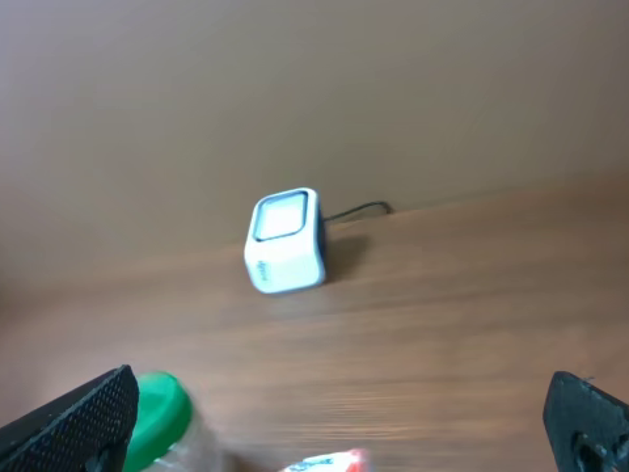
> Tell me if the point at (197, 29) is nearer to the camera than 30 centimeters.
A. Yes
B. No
B
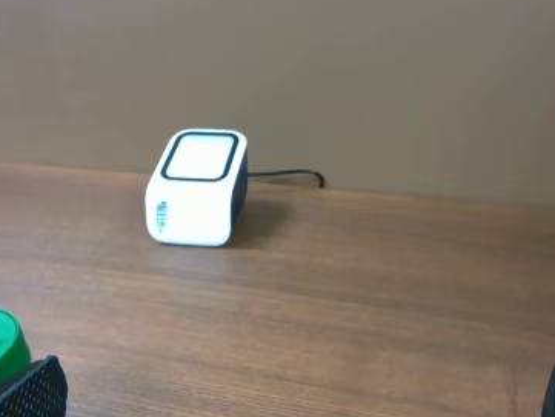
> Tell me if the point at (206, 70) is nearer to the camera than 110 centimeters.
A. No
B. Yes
B
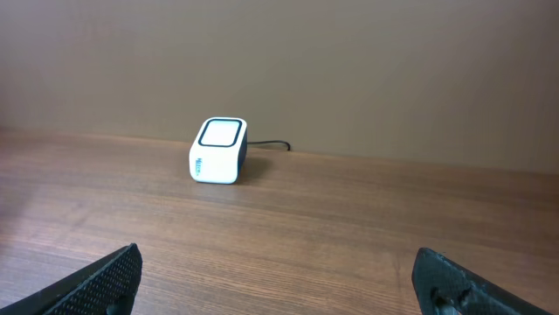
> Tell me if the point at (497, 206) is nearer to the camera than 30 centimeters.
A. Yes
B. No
B
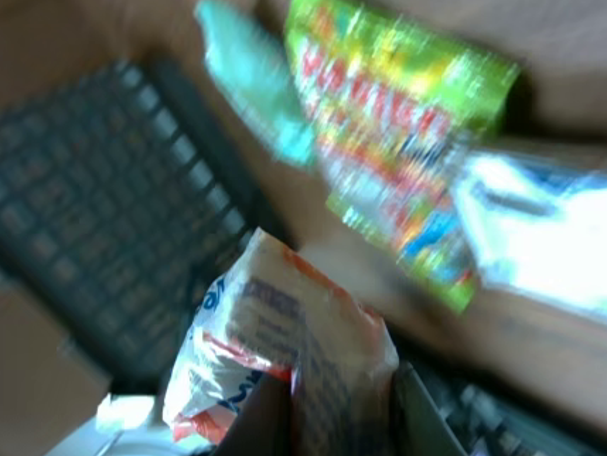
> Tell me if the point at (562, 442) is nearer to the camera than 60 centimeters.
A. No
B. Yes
B
